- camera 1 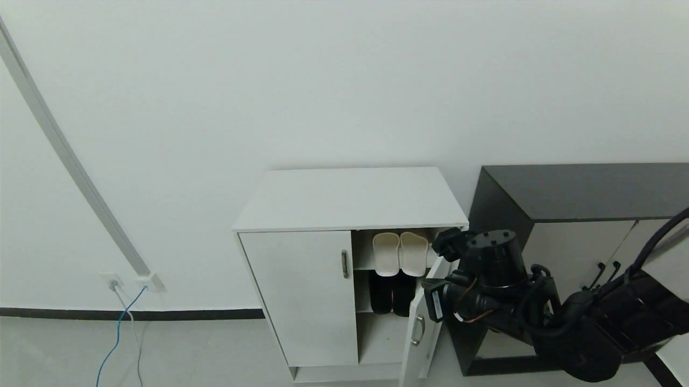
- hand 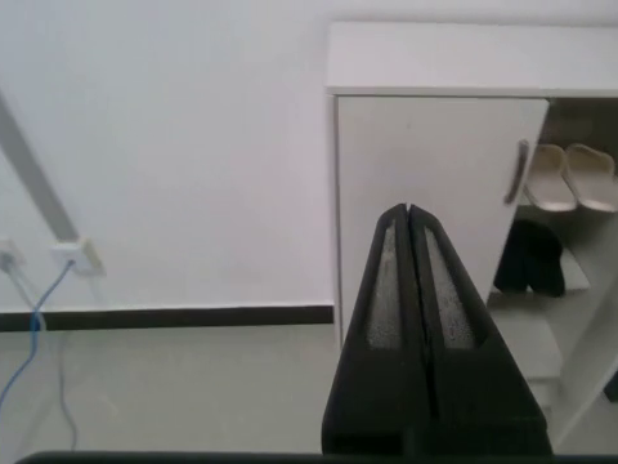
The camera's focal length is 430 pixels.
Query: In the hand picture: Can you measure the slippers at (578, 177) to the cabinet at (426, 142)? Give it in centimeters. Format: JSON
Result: {"result_cm": 32.4}
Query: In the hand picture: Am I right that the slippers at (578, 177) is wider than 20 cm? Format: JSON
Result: {"result": false}
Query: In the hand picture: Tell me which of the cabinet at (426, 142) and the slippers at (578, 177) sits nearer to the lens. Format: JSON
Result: {"result": "cabinet"}
